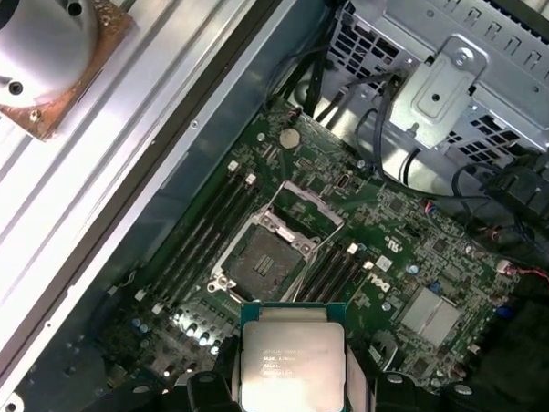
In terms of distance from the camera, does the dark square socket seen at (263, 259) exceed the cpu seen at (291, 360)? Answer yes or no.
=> yes
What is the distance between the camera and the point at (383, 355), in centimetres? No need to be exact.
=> 29
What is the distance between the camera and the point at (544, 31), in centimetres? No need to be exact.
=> 28
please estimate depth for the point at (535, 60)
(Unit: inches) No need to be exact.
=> 11
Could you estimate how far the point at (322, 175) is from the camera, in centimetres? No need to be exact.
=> 35
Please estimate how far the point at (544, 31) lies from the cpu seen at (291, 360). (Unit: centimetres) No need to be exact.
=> 31
